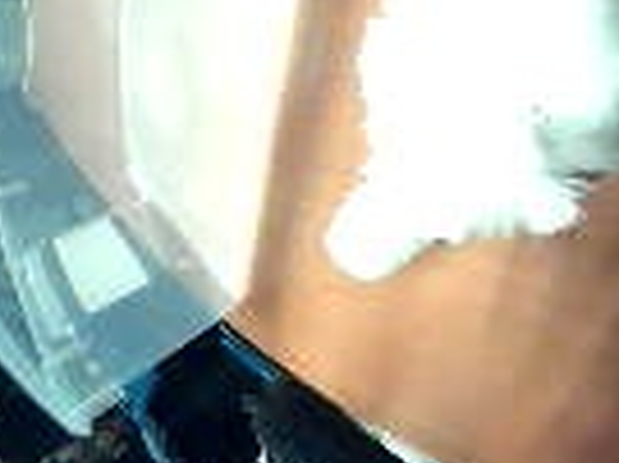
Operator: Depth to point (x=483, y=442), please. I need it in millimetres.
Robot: Depth: 200 mm.
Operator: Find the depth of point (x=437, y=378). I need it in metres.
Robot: Its depth is about 0.201 m.
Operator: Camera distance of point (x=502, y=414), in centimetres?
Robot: About 17.9 cm from the camera.
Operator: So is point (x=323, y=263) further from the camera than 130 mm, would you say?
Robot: yes
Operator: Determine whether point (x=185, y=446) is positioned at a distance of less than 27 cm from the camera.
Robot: no
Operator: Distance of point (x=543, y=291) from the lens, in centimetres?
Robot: I'd estimate 13.3 cm.
